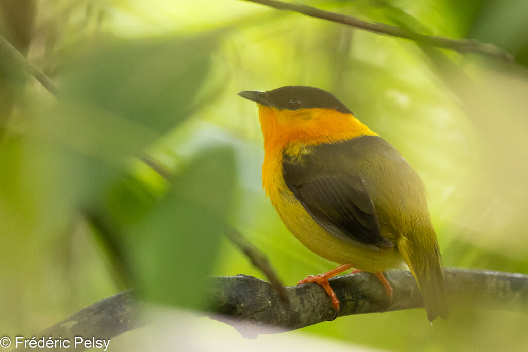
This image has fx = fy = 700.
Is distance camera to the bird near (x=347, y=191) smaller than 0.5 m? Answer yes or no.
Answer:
Yes.
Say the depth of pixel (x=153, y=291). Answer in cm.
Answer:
Roughly 13.8 cm from the viewpoint.
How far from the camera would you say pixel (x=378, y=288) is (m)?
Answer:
0.261 m or so.
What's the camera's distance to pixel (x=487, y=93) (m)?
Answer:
Depth: 0.213 m.
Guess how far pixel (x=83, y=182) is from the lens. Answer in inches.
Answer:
5.5 in, roughly.
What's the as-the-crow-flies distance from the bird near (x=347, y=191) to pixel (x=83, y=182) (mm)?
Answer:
It's about 115 mm.
